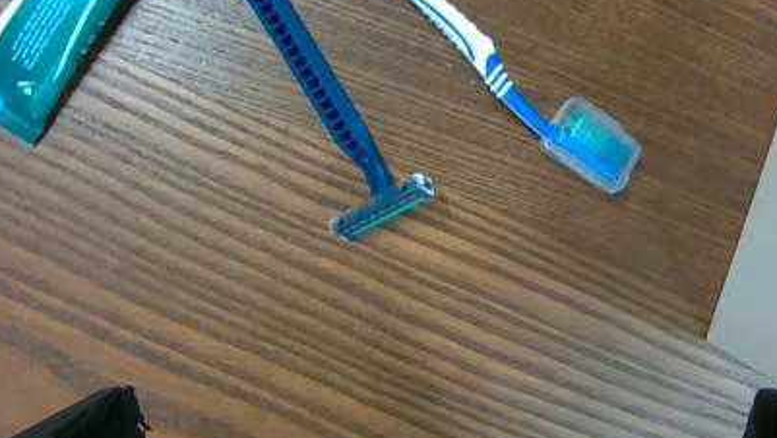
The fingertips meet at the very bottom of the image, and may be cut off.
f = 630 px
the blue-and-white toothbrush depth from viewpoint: 23.5 centimetres
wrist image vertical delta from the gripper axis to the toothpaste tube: 1.6 centimetres up
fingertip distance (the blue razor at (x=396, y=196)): 13.3 centimetres
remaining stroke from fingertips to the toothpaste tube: 14.0 centimetres
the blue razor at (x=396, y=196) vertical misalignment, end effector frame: 2.6 centimetres down
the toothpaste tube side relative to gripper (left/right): Left
